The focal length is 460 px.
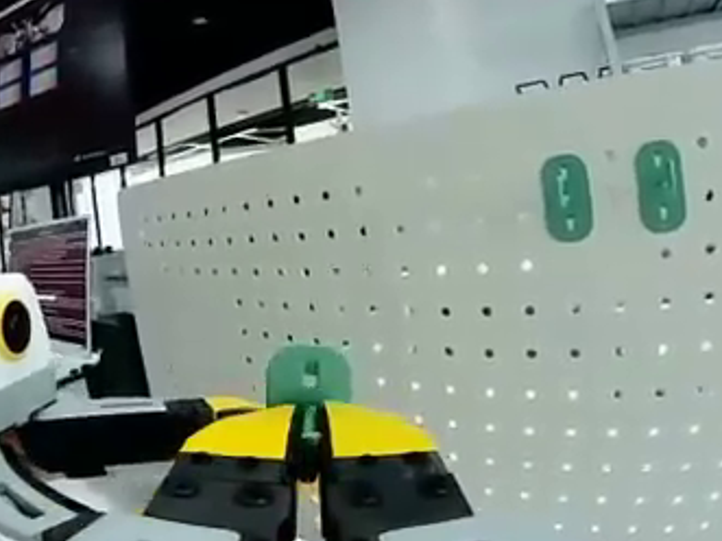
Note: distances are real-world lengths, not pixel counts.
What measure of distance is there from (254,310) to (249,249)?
5.0cm

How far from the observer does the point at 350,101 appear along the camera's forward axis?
2905 millimetres

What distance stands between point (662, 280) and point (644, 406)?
0.073m

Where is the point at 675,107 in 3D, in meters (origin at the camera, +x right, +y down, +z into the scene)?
(0.160, -0.070, 0.181)

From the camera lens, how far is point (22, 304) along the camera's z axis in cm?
15.2

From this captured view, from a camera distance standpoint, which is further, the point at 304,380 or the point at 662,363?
the point at 662,363

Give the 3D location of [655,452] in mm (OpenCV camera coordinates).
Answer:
(175, 114, 217)

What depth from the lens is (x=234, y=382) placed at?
15.71 inches

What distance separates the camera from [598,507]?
24.1 cm

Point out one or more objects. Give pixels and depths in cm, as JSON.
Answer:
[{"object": "dark screen", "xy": [35, 101], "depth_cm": 57.6}]

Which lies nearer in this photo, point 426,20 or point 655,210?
point 655,210

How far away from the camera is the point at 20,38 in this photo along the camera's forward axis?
565mm

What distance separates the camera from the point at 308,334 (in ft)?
1.108

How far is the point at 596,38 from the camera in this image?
211.6cm

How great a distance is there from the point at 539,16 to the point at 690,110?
2650mm

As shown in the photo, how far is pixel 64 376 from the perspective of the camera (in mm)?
608

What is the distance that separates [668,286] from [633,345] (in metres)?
0.036

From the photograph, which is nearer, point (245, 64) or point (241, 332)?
point (241, 332)
